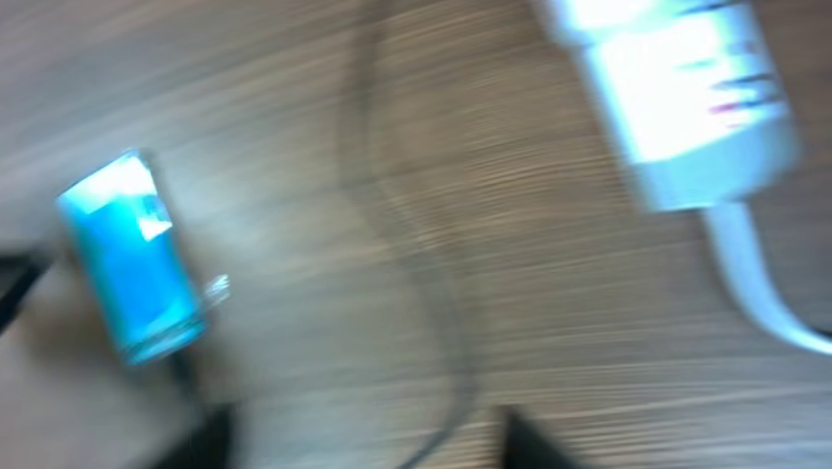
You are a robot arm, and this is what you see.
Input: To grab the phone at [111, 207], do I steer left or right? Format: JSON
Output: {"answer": "left"}
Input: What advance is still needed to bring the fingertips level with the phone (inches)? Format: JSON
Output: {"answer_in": 9.8}
